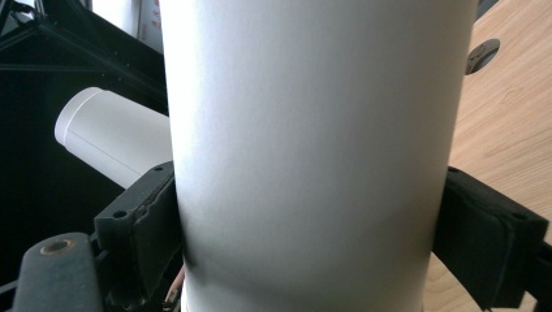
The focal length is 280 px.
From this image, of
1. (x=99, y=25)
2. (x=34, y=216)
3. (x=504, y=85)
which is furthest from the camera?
(x=99, y=25)

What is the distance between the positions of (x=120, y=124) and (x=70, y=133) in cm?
3.9

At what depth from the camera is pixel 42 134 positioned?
1293 millimetres

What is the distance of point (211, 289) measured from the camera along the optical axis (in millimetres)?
73

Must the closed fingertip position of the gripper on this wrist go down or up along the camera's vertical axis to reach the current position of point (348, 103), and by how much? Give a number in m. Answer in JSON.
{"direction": "up", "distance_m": 0.016}

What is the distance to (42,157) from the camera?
1271 mm

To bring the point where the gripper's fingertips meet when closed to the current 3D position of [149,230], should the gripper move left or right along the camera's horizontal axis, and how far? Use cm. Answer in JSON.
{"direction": "left", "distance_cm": 3.9}

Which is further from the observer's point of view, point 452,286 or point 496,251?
point 452,286

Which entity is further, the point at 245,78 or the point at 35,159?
the point at 35,159

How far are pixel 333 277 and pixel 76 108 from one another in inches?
9.70

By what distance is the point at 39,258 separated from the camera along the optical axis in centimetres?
5.7

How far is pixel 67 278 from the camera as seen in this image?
5.2 centimetres

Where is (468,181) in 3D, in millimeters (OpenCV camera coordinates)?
(54, 7, 79)

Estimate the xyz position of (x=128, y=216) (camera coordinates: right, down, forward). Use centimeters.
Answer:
(-3.3, 1.4, 6.3)

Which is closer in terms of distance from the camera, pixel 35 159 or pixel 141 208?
pixel 141 208

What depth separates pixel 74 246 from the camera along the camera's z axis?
0.199 ft

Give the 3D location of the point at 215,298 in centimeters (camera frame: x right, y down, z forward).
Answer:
(-1.6, 3.7, 7.3)

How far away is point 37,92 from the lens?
1331 millimetres

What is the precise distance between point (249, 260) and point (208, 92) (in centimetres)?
3.9

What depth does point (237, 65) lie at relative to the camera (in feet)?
0.176

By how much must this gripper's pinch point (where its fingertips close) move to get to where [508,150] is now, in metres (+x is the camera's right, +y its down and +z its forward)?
(0.198, -0.012, 0.137)

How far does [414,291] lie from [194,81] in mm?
77

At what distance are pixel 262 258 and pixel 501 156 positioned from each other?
0.919 feet

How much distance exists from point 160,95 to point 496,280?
5.963 feet

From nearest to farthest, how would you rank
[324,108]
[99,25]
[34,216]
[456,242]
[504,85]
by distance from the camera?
[324,108] < [456,242] < [504,85] < [34,216] < [99,25]

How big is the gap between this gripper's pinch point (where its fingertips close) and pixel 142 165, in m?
0.157

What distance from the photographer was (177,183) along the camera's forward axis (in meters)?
0.073
